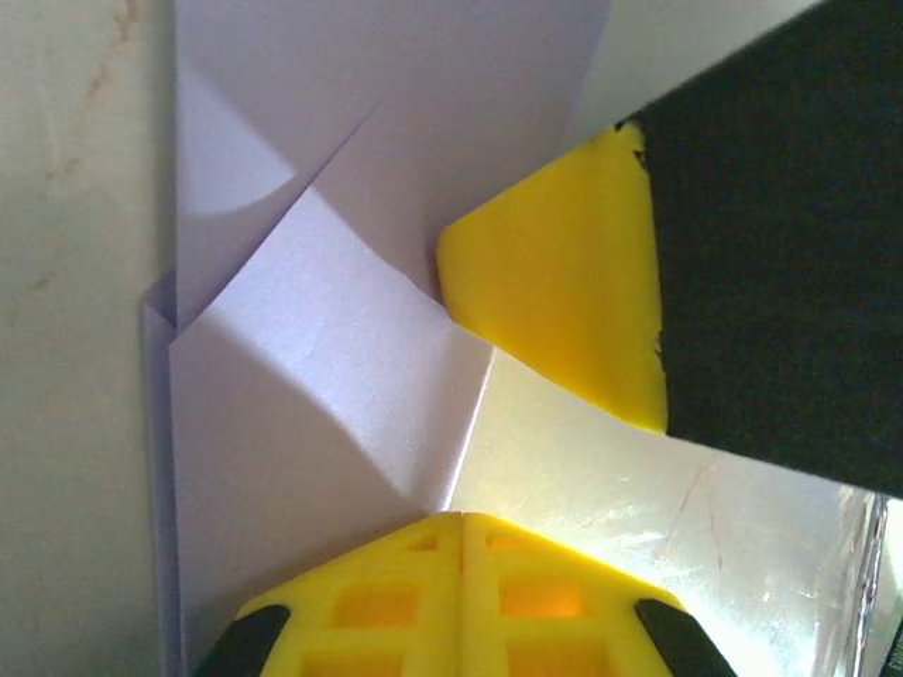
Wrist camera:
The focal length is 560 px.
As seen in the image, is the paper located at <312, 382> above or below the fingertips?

above

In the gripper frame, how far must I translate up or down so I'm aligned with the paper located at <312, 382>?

up by 3cm

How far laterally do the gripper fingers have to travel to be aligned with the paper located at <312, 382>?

left by 2cm

